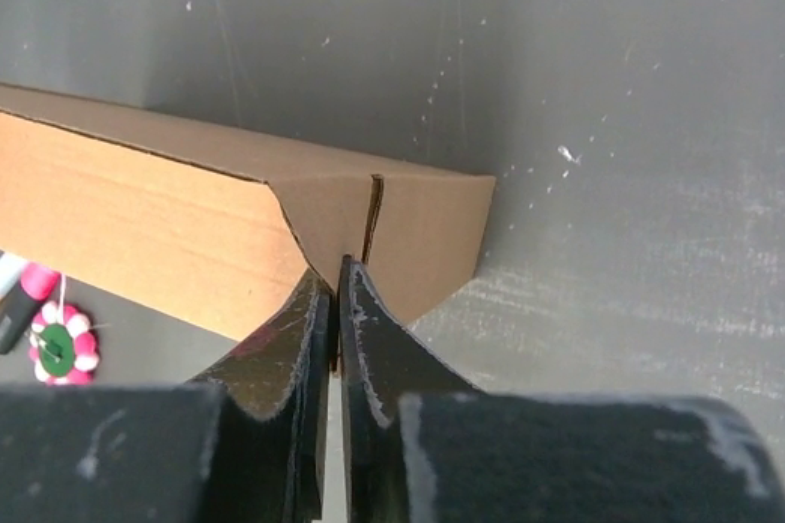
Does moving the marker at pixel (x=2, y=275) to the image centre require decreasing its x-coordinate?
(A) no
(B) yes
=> A
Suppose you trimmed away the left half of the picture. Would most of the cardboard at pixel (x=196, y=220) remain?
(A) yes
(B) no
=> B
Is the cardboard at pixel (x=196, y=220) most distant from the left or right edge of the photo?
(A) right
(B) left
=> A
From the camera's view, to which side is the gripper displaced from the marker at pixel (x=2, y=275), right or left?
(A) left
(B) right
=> B
